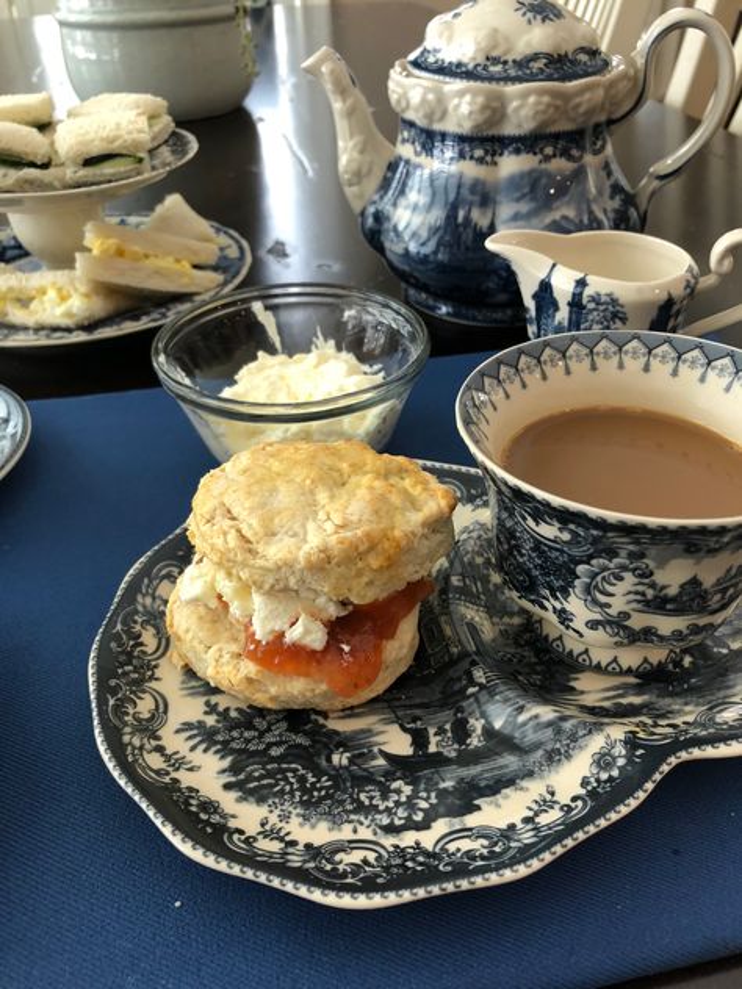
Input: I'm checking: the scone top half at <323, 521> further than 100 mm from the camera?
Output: Yep
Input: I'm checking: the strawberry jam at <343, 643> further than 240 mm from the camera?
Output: Yep
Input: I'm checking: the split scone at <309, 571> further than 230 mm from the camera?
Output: Yep
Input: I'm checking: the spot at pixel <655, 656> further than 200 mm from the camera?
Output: Yep
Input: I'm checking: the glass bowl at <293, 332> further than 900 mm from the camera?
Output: Nope
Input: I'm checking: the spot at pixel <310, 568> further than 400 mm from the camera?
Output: Nope
